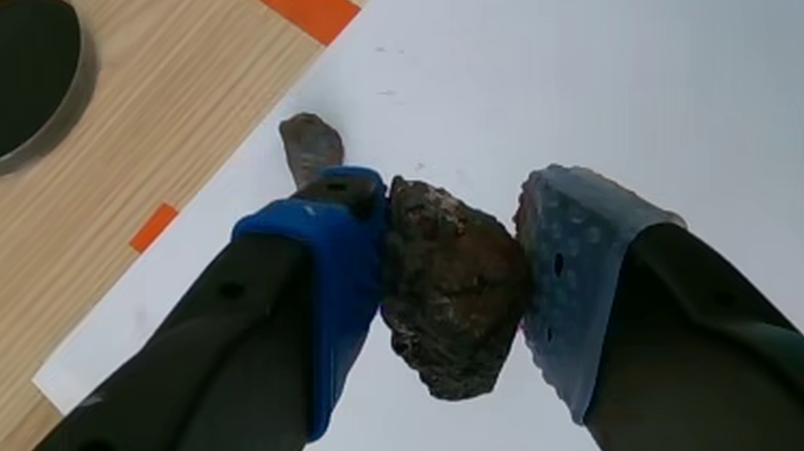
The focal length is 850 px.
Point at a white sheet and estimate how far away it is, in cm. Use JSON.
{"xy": [716, 22], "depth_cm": 28.5}
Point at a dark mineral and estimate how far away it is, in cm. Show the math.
Pixel: (450, 295)
Edges: (448, 400), (463, 203)
Apparent size = sqrt((463 - 448)^2 + (400 - 203)^2) = 198 px
Real size: about 3.5 cm
Distance = focal length * real size / apparent size = 850 * 3.5 / 198 = 15.0 cm
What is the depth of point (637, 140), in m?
0.28
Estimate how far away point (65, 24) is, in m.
0.34
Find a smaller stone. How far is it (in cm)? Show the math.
Pixel: (310, 144)
Edges: (287, 155), (340, 138)
Apparent size = sqrt((340 - 287)^2 + (155 - 138)^2) = 56 px
Real size: about 1.9 cm
Distance = focal length * real size / apparent size = 850 * 1.9 / 56 = 28.8 cm
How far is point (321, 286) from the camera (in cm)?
11.8
